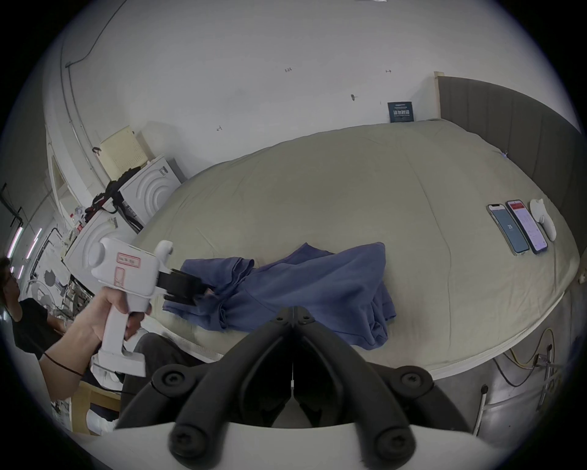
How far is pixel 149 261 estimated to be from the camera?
0.182 meters

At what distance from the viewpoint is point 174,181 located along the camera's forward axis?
4.270 ft

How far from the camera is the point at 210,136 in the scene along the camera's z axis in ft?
3.756

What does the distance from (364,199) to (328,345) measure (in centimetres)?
37.0

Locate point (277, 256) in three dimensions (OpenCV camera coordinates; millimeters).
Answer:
(-32, 42, 346)

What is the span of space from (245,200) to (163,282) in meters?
0.409

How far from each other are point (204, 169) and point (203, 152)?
0.593 ft

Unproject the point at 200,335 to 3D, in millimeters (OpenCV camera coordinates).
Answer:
(-185, 199, 274)

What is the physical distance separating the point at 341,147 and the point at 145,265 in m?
0.732

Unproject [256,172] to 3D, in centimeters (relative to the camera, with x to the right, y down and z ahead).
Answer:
(-16.3, -28.2, 73.0)

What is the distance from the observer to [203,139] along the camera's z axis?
3.832 feet

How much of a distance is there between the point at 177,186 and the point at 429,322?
1.805 meters

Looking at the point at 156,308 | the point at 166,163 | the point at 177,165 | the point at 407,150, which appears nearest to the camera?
the point at 156,308

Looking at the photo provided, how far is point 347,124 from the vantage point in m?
0.959

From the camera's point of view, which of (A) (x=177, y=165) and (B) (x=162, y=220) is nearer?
(B) (x=162, y=220)

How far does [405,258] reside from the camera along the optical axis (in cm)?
25.1

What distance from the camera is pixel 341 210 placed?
1.240 feet

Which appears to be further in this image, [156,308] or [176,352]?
[156,308]

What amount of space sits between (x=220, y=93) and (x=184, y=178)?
93.6 centimetres

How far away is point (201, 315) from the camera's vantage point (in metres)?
0.264

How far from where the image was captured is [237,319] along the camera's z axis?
257 mm

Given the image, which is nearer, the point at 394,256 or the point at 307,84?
the point at 394,256

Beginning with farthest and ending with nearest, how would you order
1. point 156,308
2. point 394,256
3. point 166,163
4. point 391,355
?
point 166,163 > point 156,308 > point 394,256 > point 391,355
